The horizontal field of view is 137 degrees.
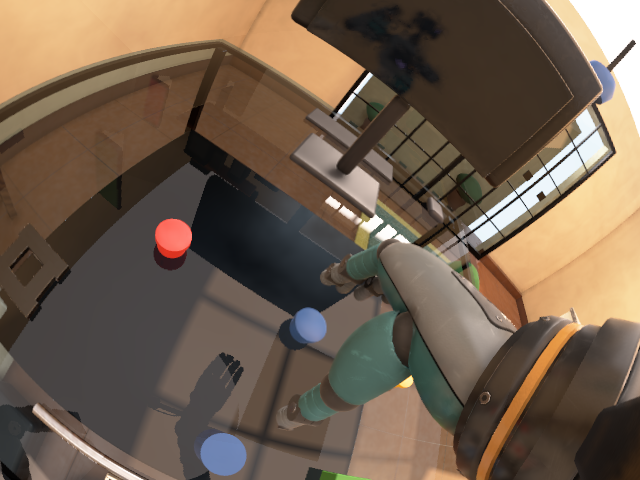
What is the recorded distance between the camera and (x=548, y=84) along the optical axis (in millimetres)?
360

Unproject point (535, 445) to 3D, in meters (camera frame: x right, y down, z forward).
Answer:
(0.042, 0.040, 0.029)

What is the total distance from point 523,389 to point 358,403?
0.076 m

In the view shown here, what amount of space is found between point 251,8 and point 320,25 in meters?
2.341

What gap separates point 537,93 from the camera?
0.384 meters

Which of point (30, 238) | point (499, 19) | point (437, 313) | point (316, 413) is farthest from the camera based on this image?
point (499, 19)

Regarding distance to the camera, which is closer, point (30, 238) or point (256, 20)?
point (30, 238)

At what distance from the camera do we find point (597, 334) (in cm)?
3.4

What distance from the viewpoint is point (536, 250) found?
2.857 metres

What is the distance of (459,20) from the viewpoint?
1.158 feet

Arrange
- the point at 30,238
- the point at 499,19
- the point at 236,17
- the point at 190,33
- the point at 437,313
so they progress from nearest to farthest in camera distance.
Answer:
the point at 437,313
the point at 30,238
the point at 499,19
the point at 190,33
the point at 236,17

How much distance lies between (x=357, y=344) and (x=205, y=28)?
2.479 metres

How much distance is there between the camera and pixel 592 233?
2356mm

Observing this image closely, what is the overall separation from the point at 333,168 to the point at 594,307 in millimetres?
3927

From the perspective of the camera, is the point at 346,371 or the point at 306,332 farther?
the point at 306,332

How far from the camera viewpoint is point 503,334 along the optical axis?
6.8 cm

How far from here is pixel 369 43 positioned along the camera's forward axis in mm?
442

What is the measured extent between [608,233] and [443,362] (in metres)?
4.671

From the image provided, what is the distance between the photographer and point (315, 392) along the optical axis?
118 millimetres

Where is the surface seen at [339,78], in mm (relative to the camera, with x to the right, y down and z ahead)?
(194, -1606, 2321)

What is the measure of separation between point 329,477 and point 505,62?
30.84 inches

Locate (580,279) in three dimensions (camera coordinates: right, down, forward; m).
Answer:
(3.672, 0.557, 2.460)

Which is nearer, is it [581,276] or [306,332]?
[306,332]
